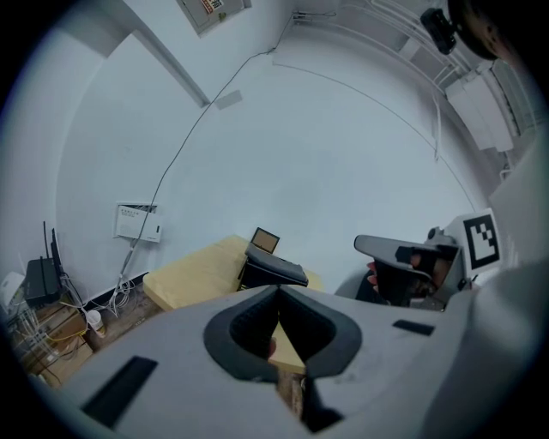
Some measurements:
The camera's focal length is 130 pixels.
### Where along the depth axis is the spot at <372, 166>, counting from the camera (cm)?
70.7 centimeters.

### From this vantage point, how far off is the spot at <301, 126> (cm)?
72.8 centimeters.

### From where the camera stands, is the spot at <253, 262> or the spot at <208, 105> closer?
The spot at <253, 262>.

